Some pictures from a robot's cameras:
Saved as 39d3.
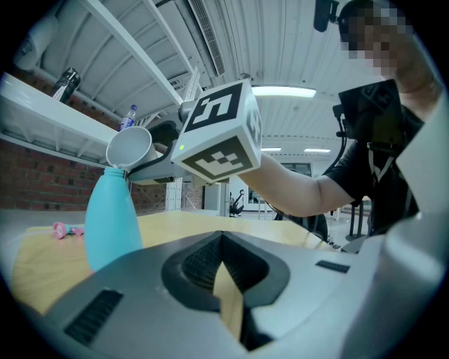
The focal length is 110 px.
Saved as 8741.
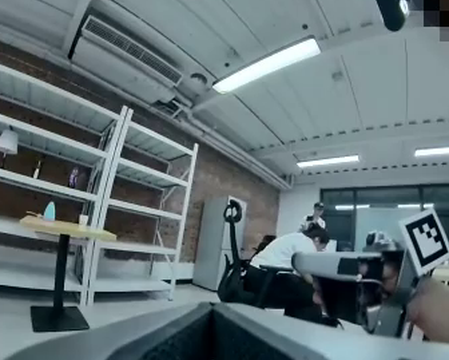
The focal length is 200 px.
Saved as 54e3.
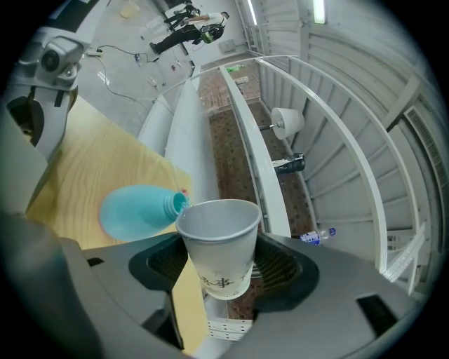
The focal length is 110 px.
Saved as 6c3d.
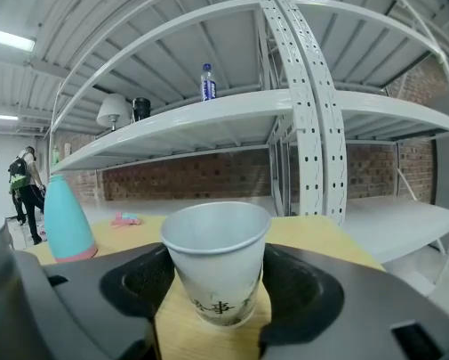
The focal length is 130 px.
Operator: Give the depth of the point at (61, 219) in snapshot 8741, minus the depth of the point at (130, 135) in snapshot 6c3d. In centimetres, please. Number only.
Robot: 150.4
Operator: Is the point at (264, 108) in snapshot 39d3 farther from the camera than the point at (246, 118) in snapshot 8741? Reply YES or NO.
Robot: NO
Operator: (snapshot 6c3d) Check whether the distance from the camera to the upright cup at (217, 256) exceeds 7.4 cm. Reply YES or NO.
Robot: NO
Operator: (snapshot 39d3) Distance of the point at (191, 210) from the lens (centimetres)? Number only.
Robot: 142.0
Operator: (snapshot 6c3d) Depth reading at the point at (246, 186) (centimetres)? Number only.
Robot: 95.9
